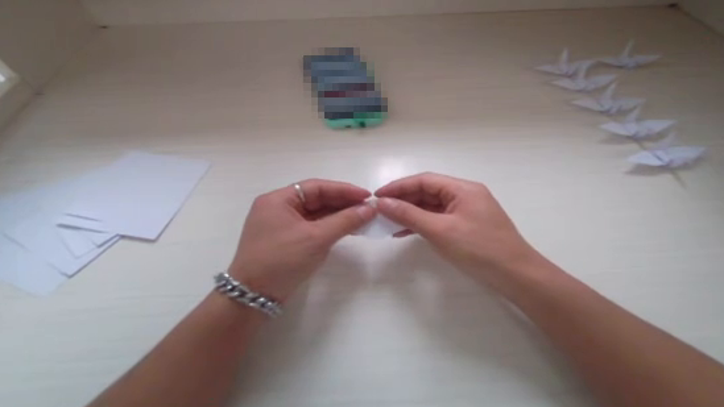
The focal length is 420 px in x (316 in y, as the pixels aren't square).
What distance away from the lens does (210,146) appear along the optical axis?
1.488 feet

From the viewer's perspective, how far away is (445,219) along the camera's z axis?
30.6 centimetres

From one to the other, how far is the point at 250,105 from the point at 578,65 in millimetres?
431

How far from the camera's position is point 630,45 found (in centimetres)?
52.2

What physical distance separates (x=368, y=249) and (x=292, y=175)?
0.407 feet

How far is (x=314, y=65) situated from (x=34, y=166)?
1.093ft

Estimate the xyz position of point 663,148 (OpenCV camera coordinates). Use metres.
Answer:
(0.309, -0.074, 0.419)

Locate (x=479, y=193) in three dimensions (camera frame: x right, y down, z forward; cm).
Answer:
(8.6, -1.1, 31.4)

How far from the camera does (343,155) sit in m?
0.444

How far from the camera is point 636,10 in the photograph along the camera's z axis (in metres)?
0.585

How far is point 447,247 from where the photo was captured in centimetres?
30.4

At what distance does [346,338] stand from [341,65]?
1.244ft

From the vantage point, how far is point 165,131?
1.536 feet

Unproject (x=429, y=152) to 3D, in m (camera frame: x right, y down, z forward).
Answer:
(0.072, -0.072, 0.445)

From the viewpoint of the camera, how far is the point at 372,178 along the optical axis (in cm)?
41.8

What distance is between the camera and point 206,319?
29.0 centimetres
